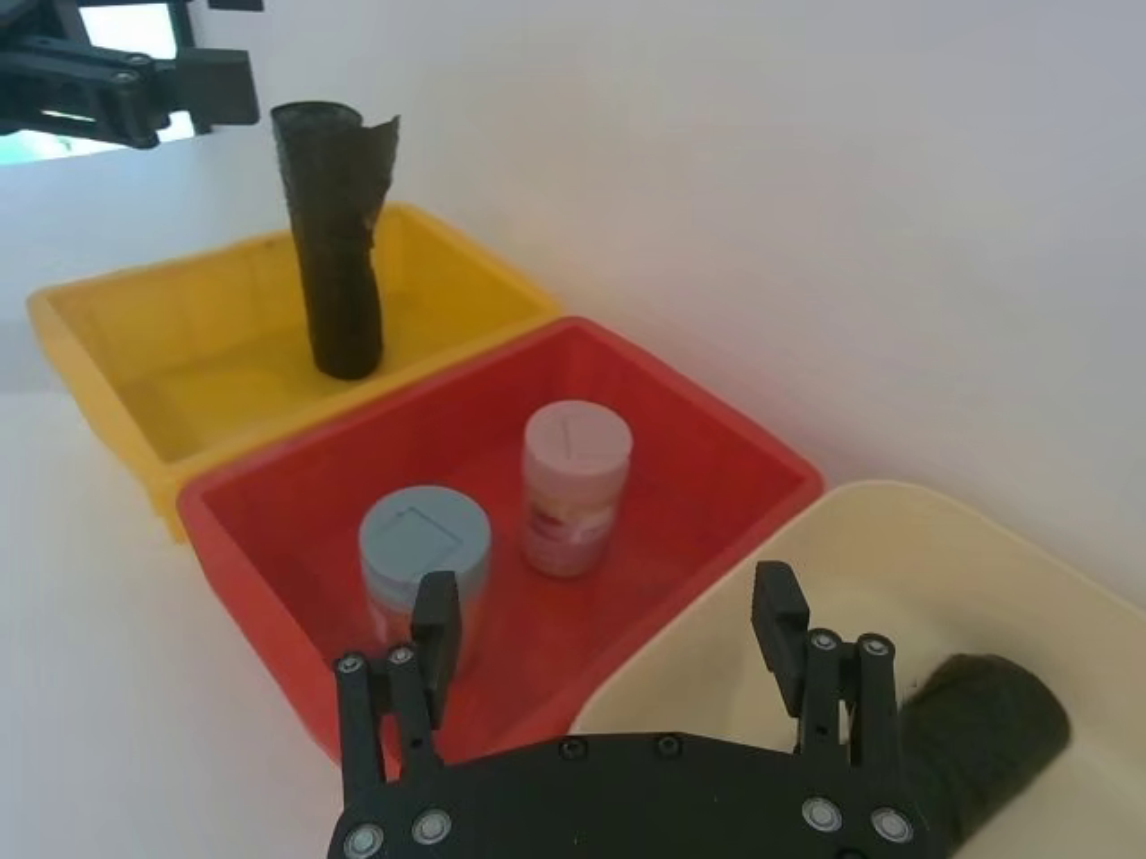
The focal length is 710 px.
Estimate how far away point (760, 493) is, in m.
0.36
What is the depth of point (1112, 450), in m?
0.31
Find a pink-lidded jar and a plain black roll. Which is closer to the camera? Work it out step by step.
Pink-lidded jar: pixel (579, 442), depth ≈ 32.1 cm
Plain black roll: pixel (335, 161), depth ≈ 36.1 cm
Comparison: 32.1 < 36.1
Answer: pink-lidded jar
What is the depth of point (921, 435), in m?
0.37
